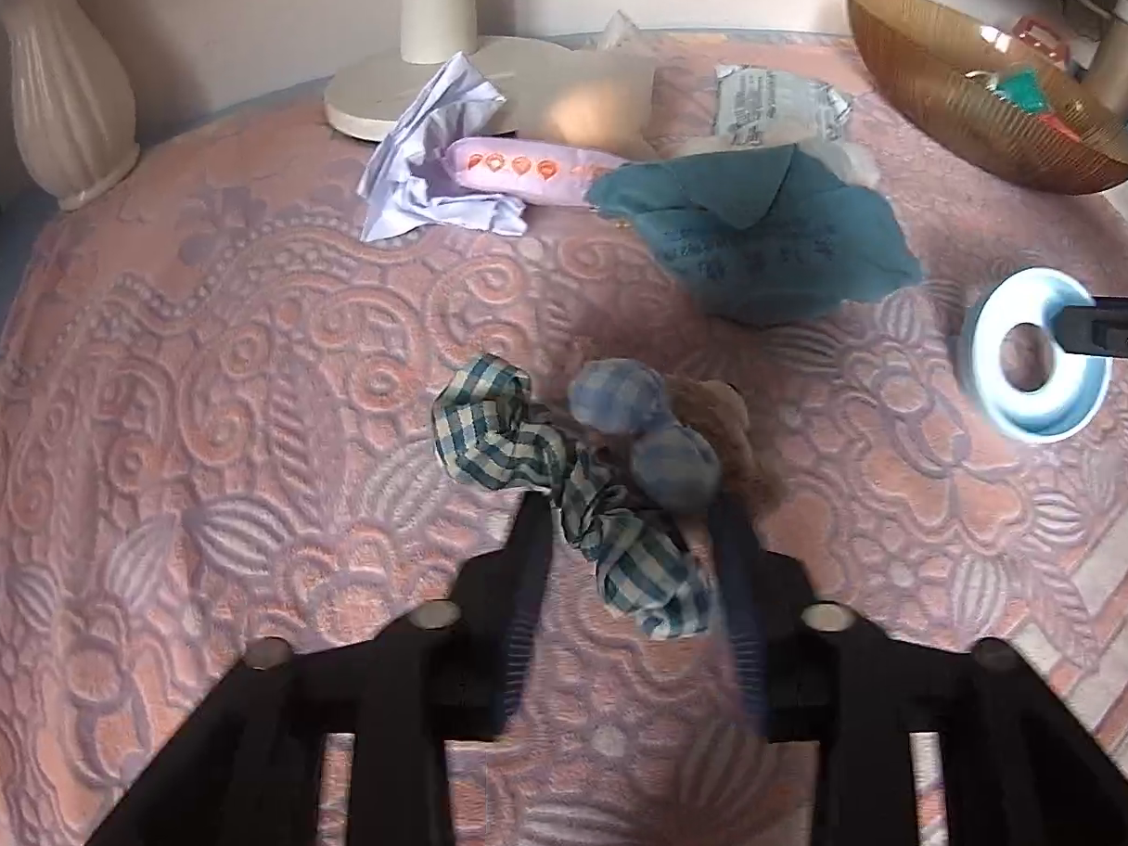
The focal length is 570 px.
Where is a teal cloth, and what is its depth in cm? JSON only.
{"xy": [764, 234], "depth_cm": 19.1}
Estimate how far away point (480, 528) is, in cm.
15.1
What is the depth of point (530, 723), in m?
0.120
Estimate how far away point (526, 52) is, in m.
0.319
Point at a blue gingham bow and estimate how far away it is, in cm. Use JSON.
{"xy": [496, 439], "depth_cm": 12.9}
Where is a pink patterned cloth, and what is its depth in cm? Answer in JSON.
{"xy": [203, 464], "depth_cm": 14.5}
